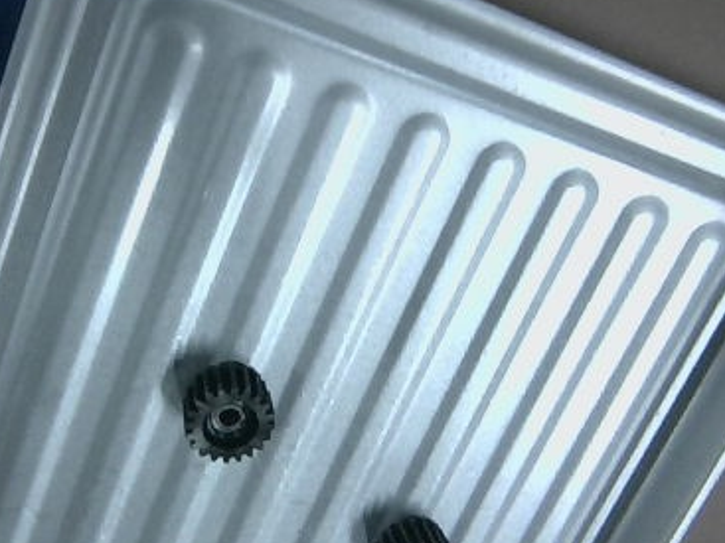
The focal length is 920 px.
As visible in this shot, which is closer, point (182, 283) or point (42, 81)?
point (42, 81)

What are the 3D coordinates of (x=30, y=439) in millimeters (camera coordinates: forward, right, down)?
(218, -80, 41)

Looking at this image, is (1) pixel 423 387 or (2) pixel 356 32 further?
(1) pixel 423 387

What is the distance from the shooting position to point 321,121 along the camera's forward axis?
203 mm

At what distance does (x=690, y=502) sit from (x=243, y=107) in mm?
163

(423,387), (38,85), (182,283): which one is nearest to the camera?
(38,85)

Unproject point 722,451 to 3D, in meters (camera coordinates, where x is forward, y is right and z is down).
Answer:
(0.252, 0.095, 0.048)

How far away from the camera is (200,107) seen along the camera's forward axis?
0.646 feet

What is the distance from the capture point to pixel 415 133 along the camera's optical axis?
20.9 centimetres

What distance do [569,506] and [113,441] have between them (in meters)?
0.125

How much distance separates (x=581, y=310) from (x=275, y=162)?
87 mm

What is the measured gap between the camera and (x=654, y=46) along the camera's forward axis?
0.215 metres

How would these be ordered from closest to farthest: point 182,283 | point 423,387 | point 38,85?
1. point 38,85
2. point 182,283
3. point 423,387

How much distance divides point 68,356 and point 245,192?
0.189 ft

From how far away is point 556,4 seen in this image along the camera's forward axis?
206mm

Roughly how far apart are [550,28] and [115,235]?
108 mm

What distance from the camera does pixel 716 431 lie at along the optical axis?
253mm

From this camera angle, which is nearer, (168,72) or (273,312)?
(168,72)

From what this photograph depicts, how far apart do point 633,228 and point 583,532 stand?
9.0cm

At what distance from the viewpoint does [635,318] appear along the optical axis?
0.239 m

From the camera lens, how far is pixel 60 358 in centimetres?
21.2

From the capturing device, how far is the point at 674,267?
23.6cm

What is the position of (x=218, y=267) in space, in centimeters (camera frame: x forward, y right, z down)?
(21.1, -3.3, -0.1)
